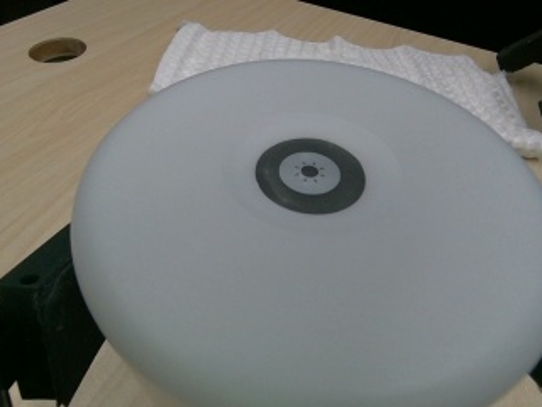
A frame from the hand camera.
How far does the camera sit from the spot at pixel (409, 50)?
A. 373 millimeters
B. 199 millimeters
A.
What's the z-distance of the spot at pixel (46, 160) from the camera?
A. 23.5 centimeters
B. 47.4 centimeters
A.
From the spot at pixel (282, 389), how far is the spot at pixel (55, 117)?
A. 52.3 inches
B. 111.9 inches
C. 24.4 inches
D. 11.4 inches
D.
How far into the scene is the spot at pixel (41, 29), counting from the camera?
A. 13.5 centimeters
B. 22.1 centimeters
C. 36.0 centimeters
C.
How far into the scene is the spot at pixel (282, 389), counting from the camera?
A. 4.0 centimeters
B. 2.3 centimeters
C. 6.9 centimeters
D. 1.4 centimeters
A.
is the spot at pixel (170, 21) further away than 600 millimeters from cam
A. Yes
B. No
B.
